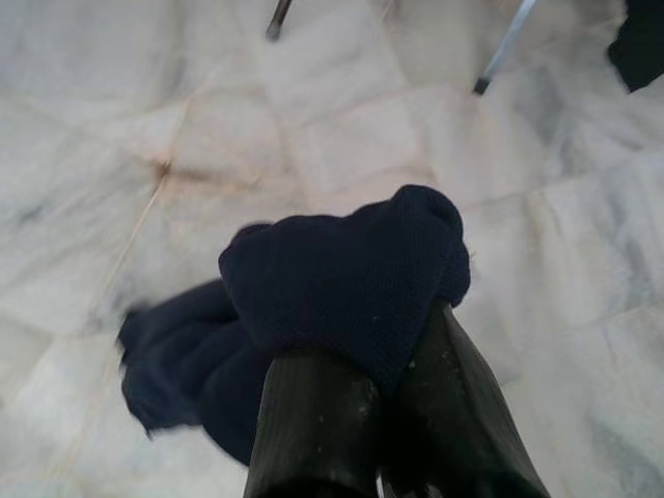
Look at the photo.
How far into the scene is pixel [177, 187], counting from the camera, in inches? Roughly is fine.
28
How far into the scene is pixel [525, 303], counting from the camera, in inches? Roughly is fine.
30
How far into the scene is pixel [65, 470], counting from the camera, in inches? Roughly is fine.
22
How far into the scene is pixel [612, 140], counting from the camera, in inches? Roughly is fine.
35
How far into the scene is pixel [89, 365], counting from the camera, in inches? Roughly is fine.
24
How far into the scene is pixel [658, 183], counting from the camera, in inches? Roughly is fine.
34
